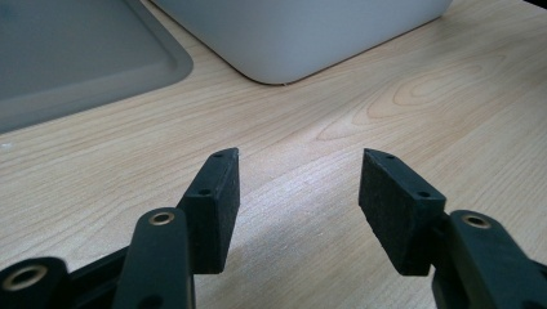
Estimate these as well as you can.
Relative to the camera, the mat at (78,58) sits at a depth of 18.5cm.
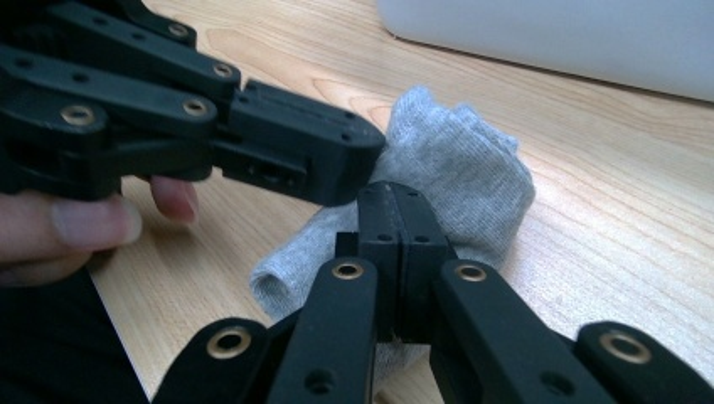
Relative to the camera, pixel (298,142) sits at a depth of 9.3cm.
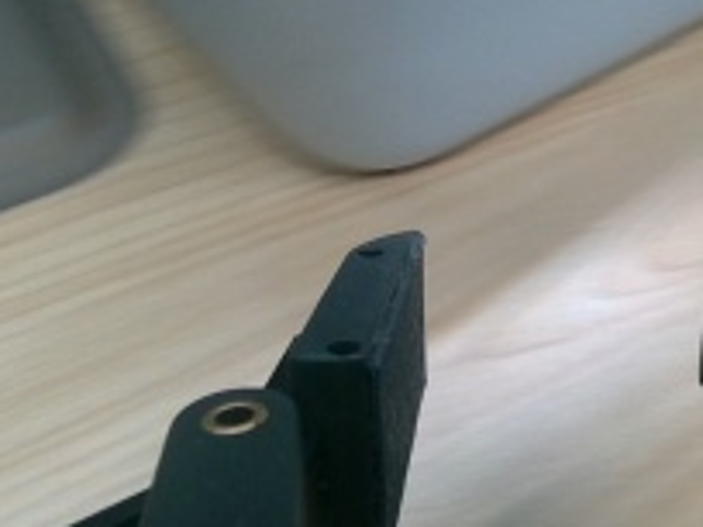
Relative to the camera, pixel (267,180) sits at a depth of 18.1cm.
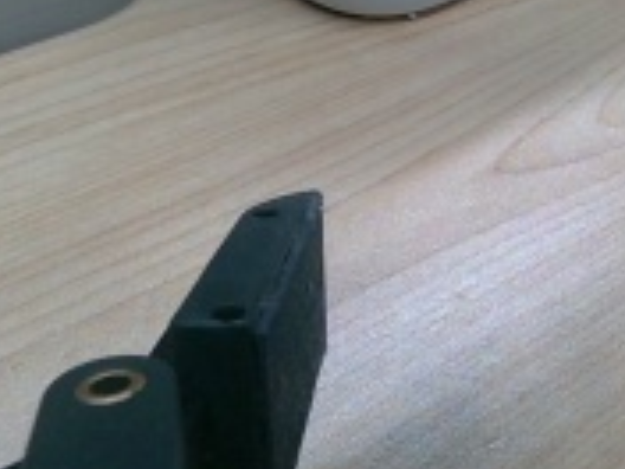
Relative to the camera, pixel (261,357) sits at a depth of 7.2cm.
